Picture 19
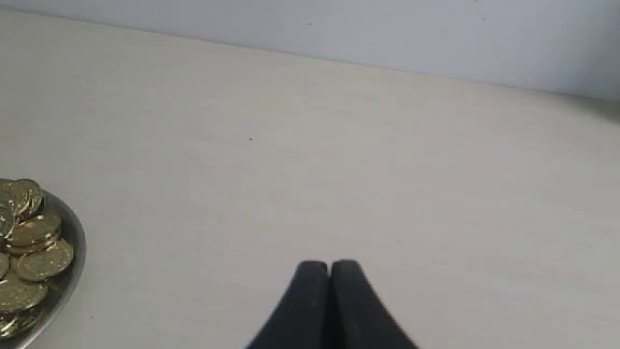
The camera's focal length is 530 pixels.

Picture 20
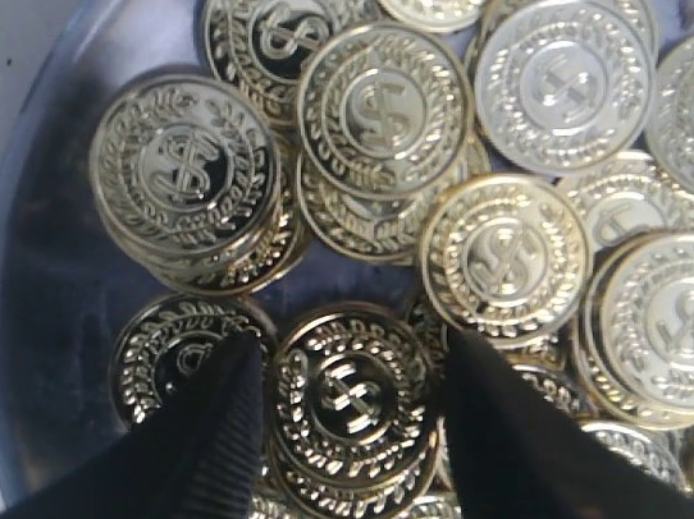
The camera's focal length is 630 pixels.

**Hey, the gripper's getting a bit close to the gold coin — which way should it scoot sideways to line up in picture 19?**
left

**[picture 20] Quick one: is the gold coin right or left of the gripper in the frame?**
right

